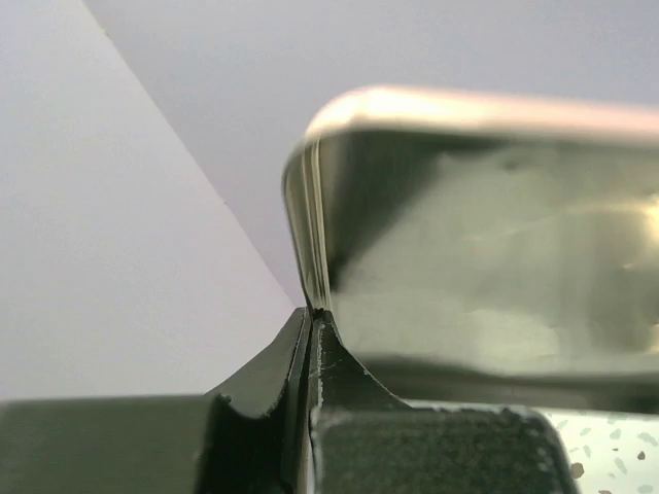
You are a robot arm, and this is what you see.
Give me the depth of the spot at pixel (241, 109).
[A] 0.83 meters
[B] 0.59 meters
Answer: B
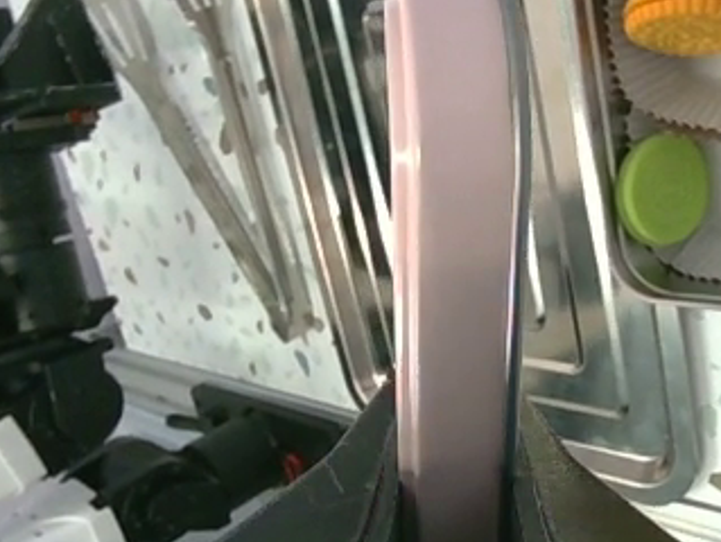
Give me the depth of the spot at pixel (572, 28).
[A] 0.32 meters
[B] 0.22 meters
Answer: A
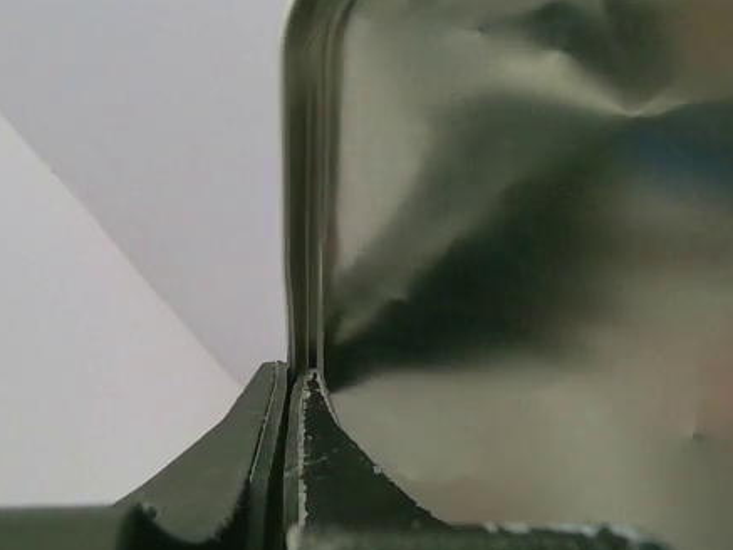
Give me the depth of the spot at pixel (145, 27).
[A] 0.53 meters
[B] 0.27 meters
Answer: A
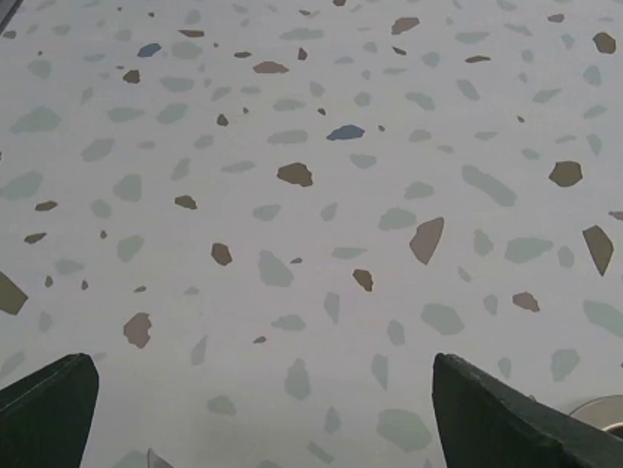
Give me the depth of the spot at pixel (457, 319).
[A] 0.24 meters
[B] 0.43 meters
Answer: A
